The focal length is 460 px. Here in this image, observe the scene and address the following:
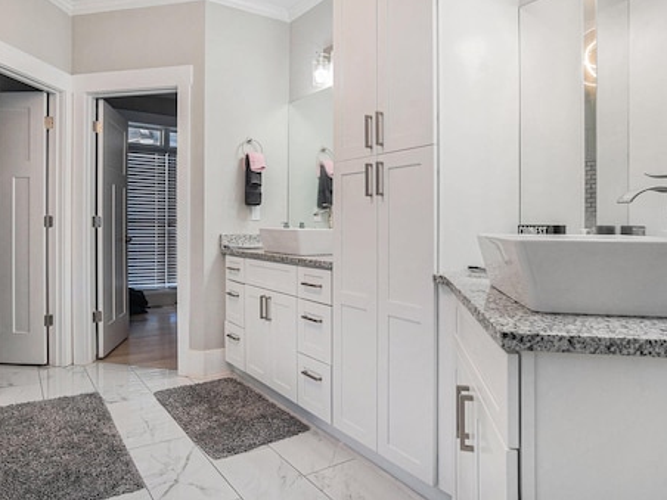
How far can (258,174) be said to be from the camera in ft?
10.4

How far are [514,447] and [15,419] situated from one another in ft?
8.22

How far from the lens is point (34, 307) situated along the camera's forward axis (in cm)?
307

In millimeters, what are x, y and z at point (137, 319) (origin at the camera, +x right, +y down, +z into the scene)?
(-2077, 732, 4704)

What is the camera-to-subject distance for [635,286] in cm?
89

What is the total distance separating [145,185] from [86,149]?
89.4 inches

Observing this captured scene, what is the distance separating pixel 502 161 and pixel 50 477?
7.19 feet

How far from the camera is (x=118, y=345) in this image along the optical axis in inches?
145

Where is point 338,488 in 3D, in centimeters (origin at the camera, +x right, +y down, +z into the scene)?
(1, 94, 186)

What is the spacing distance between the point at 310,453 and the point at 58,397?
1.59 metres

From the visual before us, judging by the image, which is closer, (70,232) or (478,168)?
(478,168)

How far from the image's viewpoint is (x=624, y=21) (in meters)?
1.50

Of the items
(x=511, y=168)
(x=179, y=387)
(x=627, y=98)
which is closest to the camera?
(x=627, y=98)

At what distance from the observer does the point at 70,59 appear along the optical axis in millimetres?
3051

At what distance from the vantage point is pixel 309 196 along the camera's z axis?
3.14 m

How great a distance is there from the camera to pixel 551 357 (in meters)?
0.79

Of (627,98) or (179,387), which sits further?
(179,387)

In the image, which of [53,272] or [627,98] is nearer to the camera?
[627,98]

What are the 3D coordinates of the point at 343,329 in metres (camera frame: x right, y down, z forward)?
(0.04, 0.36, 2.09)

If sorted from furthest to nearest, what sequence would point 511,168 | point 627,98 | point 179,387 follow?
point 179,387 → point 511,168 → point 627,98

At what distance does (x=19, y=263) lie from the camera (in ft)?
10.1

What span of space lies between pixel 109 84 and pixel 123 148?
0.75m

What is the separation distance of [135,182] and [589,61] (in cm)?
485
